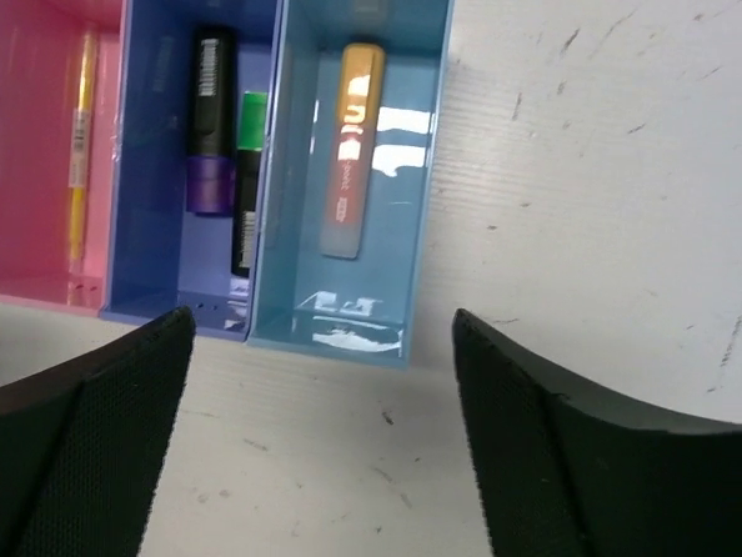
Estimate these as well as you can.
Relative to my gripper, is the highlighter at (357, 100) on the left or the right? Right for the highlighter at (357, 100).
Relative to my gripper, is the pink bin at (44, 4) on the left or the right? Left for the pink bin at (44, 4).
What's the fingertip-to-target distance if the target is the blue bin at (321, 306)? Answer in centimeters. Something like 14.3 centimeters.
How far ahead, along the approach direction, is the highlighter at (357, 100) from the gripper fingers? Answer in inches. About 6.1 inches, forward only.
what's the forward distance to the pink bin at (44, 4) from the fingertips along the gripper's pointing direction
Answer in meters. About 0.196 meters along the axis.
